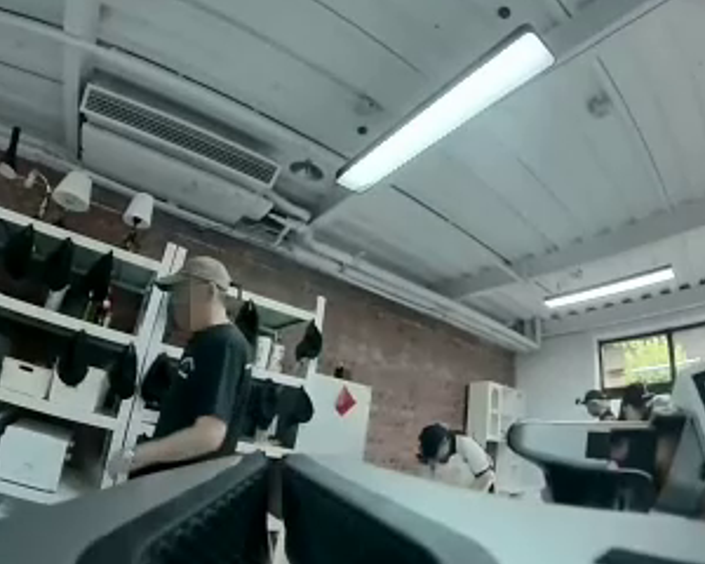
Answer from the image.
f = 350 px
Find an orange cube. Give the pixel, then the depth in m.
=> I'd need a view that shows the orange cube, and this one doesn't.
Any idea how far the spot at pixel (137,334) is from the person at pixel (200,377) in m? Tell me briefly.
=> Straight line: 0.92 m.
